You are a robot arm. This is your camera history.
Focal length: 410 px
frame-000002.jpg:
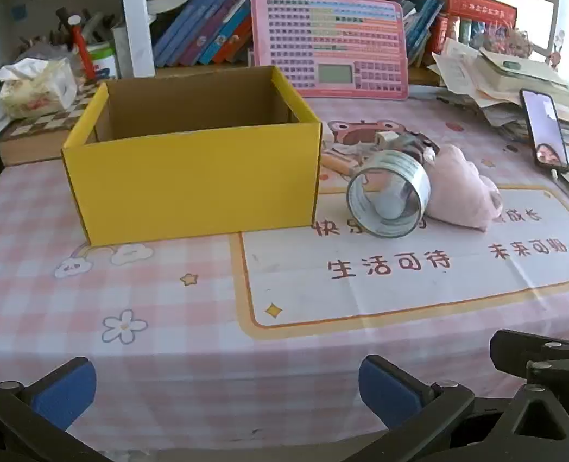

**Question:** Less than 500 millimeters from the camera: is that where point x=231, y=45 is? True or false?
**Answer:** false

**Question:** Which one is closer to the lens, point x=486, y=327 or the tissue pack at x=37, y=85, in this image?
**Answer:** point x=486, y=327

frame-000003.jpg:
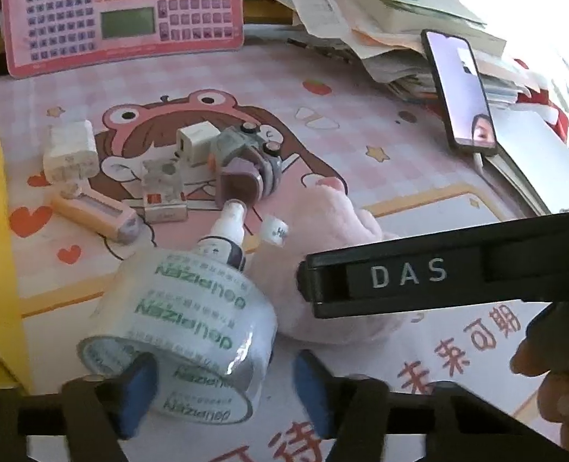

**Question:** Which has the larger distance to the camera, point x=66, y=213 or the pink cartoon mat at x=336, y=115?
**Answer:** pink cartoon mat at x=336, y=115

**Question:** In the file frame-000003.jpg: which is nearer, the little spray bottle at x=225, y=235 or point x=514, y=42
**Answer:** little spray bottle at x=225, y=235

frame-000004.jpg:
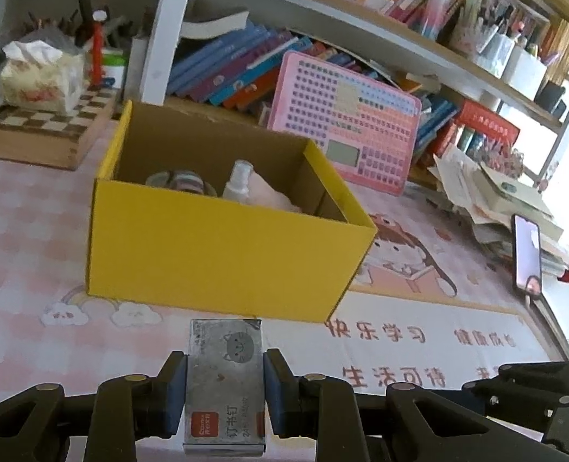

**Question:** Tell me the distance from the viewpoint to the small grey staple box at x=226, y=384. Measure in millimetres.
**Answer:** 132

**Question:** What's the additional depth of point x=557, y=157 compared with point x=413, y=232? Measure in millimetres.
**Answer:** 156

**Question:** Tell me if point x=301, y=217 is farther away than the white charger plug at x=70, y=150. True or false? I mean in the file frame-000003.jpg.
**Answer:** false

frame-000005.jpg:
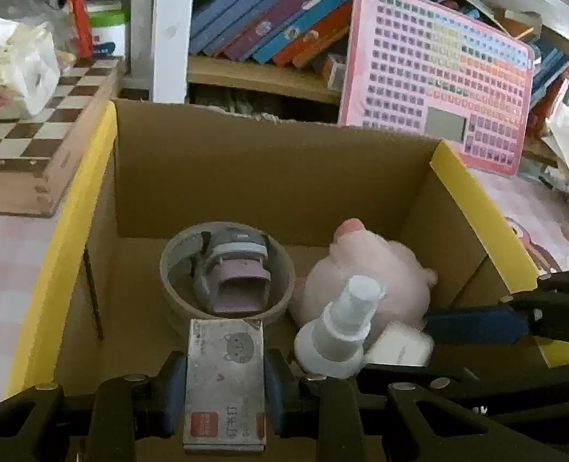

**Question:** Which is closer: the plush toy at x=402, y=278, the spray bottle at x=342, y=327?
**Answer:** spray bottle

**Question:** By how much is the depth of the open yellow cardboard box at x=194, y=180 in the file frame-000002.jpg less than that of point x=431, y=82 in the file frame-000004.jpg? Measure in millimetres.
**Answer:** 536

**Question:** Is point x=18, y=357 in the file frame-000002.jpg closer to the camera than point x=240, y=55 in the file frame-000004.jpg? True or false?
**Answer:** true

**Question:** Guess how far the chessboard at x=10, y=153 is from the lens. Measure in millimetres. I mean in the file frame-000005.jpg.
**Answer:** 276

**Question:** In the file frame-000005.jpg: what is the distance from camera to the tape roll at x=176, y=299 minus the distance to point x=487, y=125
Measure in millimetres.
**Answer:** -323

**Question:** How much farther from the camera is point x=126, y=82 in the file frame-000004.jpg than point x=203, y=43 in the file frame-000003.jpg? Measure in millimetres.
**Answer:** 228

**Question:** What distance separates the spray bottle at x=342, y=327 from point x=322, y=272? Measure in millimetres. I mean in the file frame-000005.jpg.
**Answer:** 74

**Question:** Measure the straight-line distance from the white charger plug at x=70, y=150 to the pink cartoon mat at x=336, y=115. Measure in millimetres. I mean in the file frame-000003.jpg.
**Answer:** 282

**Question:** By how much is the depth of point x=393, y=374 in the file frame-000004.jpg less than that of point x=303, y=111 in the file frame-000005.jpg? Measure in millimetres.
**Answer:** 202

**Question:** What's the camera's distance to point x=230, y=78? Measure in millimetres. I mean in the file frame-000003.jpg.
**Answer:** 454

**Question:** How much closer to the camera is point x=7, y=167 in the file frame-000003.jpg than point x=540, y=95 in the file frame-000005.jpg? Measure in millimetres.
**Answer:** 315

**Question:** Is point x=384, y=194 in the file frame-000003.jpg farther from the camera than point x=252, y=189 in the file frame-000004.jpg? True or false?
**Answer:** false

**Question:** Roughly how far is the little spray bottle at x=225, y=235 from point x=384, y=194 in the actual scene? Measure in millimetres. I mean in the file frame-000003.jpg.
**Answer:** 173

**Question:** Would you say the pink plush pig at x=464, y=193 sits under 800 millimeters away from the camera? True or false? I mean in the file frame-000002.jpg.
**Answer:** true

